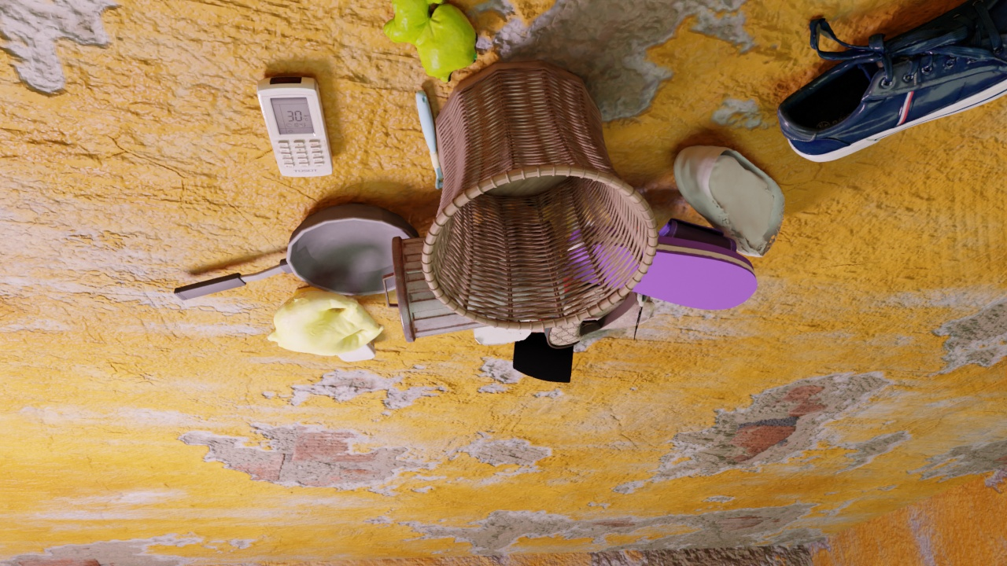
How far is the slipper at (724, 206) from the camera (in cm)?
93.0
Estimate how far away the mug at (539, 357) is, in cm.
125.6
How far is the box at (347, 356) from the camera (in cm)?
113.7
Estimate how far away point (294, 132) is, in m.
0.766
